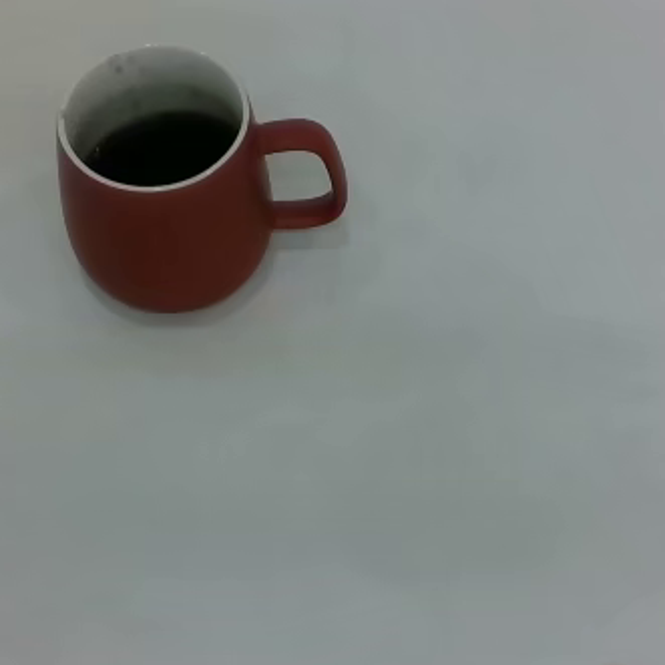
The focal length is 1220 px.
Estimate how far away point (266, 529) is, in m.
0.512
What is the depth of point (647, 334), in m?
0.553
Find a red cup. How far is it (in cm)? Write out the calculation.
Position in the image: (173, 248)
Edges: (105, 60), (254, 268)
Size in the image = sqrt((254 - 105)^2 + (268 - 60)^2) = 256 px
True size ≈ 11.0 cm
Depth = focal length * true size / size in the image = 1220 * 11.0 / 256 = 52.4 cm
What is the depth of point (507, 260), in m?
0.576
